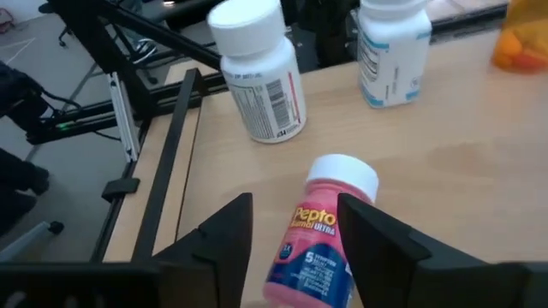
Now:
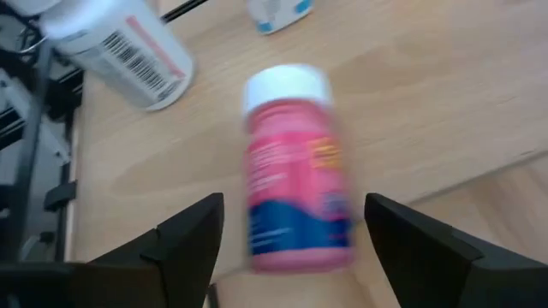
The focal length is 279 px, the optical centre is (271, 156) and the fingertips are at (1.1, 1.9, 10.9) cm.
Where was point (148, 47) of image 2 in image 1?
[291, 95]
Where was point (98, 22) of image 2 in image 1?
[273, 71]
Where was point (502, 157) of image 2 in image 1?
out of view
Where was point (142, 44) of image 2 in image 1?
[289, 91]
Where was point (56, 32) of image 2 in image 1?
[232, 69]
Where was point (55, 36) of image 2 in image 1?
[229, 71]
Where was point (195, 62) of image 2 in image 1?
[307, 114]
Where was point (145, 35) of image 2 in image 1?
[292, 86]
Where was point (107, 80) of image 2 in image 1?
[244, 109]
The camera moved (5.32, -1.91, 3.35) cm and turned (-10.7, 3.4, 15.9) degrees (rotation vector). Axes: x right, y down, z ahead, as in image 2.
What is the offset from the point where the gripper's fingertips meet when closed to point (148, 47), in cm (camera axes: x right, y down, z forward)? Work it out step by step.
Same point in image 1: (291, 95)
Lens distortion: small
Corrected for the turn = (291, 95) rotated by (10.7, -3.4, -15.9) degrees = (249, 37)
Disparity in x = 249 - 148 = 101 px
Pixels from centre = 249 - 271 = -22 px
Depth = (focal length * move right - pixels from centre * move ahead) / disparity = (279 * 5.32 - (-22) * 3.35) / 101 = (1484.28 - (-73.7)) / 101 = 1557.98 / 101 = 15.4 cm
Right of the camera = (x - centre x) * depth / focal length = (148 - 271) * 15.4 / 279 = -6.8 cm
Down from the camera = (y - centre y) * depth / focal length = (47 - 156) * 15.4 / 279 = -6.0 cm
Offset = (right, down, depth) - fingertips = (-6.8, -6.0, 15.4) - (1.1, 1.9, 10.9) = (-7.9, -7.9, 4.5) cm
Between the fingers? no
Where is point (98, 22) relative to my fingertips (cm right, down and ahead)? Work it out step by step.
Same point in image 1: (273, 71)
Lens distortion: small
Corrected for the turn = (273, 71) rotated by (10.7, -3.4, -15.9) degrees = (223, 15)
Disparity in x = 223 - 98 = 125 px
Pixels from centre = 223 - 271 = -48 px
Depth = (focal length * move right - pixels from centre * move ahead) / disparity = (279 * 5.32 - (-48) * 3.35) / 125 = (1484.28 - (-160.8)) / 125 = 1645.08 / 125 = 13.2 cm
Right of the camera = (x - centre x) * depth / focal length = (98 - 271) * 13.2 / 279 = -8.2 cm
Down from the camera = (y - centre y) * depth / focal length = (22 - 156) * 13.2 / 279 = -6.3 cm
Offset = (right, down, depth) - fingertips = (-8.2, -6.3, 13.2) - (1.1, 1.9, 10.9) = (-9.3, -8.2, 2.3) cm
Between the fingers? no
